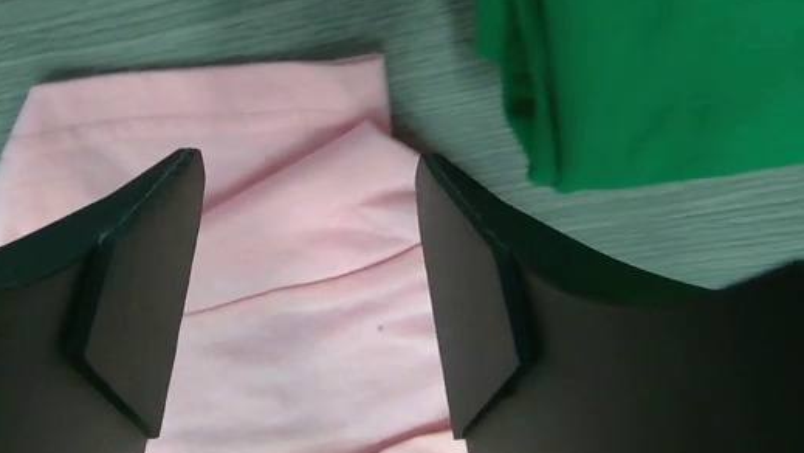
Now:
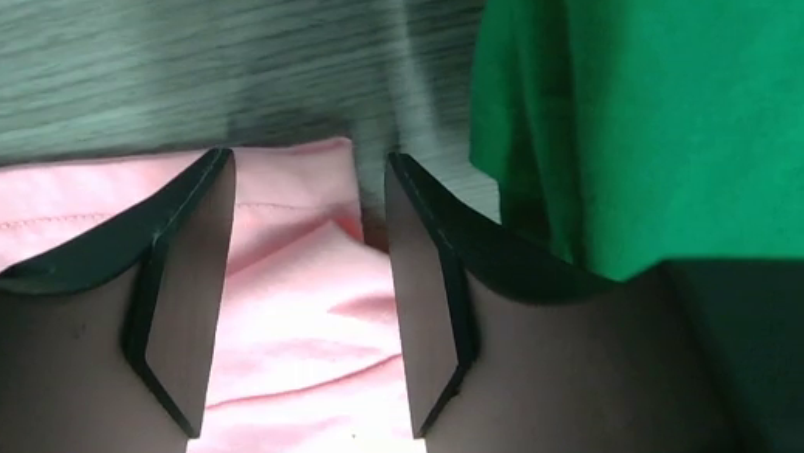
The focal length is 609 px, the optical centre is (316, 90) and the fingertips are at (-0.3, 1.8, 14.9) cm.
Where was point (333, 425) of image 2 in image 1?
[363, 312]
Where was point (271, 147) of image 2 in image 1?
[318, 60]
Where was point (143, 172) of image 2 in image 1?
[215, 80]
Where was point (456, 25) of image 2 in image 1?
out of view
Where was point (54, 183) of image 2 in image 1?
[144, 88]
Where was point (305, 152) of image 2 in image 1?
[346, 64]
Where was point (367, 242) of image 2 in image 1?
[397, 139]
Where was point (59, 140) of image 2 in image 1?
[152, 50]
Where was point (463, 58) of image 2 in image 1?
out of view
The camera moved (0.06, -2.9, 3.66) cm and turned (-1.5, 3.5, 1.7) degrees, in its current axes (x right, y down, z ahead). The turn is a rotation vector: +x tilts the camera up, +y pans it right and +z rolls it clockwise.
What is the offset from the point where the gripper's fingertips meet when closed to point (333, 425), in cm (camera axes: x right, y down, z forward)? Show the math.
In image 1: (363, 312)
Lens distortion: small
With the camera's turn undone = (363, 312) rotated by (1.5, -3.5, -1.7) degrees = (332, 293)
Parallax in y = 293 − 425 = -132 px
Pixels from centre = 293 − 90 = 203 px
Depth = (focal length × move down − pixels from centre × move ahead) / parallax = (609 × (-2.9) − 203 × 3.66) / (-132) = (-1766.1 − 742.98) / (-132) = -2509.08 / (-132) = 19.0 cm
Right of the camera = (x − centre x) × depth / focal length = (333 − 316) × 19.0 / 609 = 0.5 cm
Down from the camera = (y − centre y) × depth / focal length = (425 − 90) × 19.0 / 609 = 10.5 cm
From the fingertips = (right, down, depth) − fingertips = (0.5, 10.5, 19.0) − (-0.3, 1.8, 14.9) = (0.8, 8.7, 4.1) cm
Between the fingers? no
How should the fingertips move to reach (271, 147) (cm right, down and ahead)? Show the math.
In image 1: (318, 60)
Lens distortion: small
With the camera's turn undone = (318, 60) rotated by (1.5, -3.5, -1.7) degrees = (280, 44)
Parallax in y = 44 − 147 = -103 px
Pixels from centre = 44 − 90 = -46 px
Depth = (focal length × move down − pixels from centre × move ahead) / parallax = (609 × (-2.9) − (-46) × 3.66) / (-103) = (-1766.1 − (-168.36)) / (-103) = -1597.74 / (-103) = 15.5 cm
Right of the camera = (x − centre x) × depth / focal length = (271 − 316) × 15.5 / 609 = -1.1 cm
Down from the camera = (y − centre y) × depth / focal length = (147 − 90) × 15.5 / 609 = 1.5 cm
From the fingertips = (right, down, depth) − fingertips = (-1.1, 1.5, 15.5) − (-0.3, 1.8, 14.9) = (-0.8, -0.3, 0.6) cm
Between the fingers? maybe
